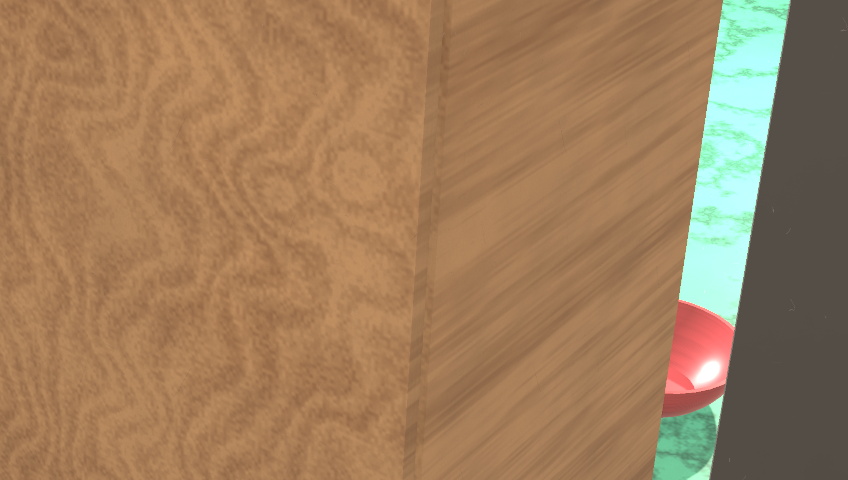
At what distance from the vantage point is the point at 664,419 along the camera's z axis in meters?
1.002

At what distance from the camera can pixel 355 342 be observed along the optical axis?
2.101 ft

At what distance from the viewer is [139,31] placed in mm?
645

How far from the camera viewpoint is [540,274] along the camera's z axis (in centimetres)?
69.6

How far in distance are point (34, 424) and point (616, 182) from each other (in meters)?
0.299

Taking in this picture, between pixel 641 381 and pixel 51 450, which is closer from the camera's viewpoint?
pixel 51 450

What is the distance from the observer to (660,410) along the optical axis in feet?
2.891

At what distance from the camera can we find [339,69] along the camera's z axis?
0.594m

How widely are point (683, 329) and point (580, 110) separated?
403 millimetres

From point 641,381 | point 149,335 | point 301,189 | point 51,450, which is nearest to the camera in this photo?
point 301,189

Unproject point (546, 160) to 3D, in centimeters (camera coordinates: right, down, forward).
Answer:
(5.0, -3.2, 66.6)

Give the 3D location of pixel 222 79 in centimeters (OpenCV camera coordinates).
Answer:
(-7.7, -6.1, 62.9)

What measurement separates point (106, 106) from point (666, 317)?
1.054 ft

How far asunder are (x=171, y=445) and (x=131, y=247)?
9.5 centimetres

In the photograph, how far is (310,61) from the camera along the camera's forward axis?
0.600m

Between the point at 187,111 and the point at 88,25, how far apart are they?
0.186ft

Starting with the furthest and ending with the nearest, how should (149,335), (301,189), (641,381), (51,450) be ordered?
(641,381) > (51,450) > (149,335) > (301,189)

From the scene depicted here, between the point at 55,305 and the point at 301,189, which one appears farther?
the point at 55,305

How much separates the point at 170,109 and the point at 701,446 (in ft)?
1.497

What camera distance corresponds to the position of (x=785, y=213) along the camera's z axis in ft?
2.301

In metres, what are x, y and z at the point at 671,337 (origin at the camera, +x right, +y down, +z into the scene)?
(0.130, 0.051, 0.860)

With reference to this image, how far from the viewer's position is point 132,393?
28.81 inches

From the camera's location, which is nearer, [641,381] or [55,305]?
[55,305]
